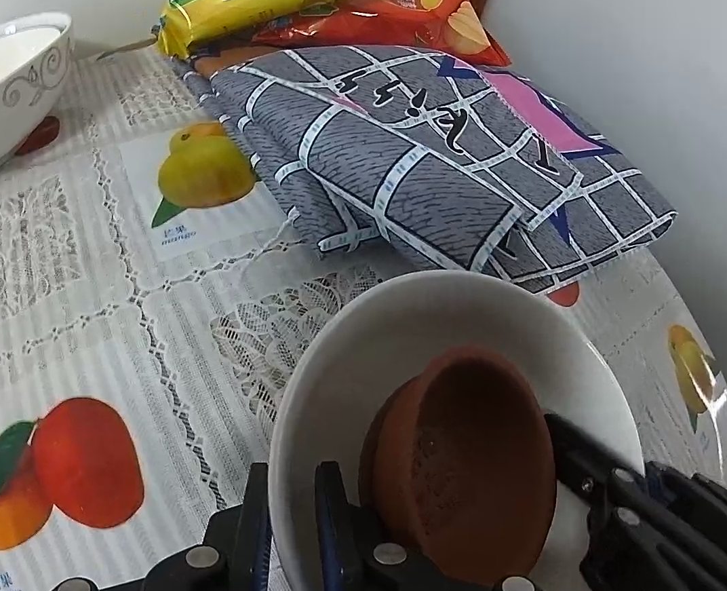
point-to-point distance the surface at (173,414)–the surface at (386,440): 9 cm
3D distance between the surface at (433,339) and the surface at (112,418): 12 cm
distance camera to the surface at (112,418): 13 cm
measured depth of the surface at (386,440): 10 cm
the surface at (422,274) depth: 12 cm
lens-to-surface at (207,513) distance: 12 cm
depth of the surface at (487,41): 29 cm
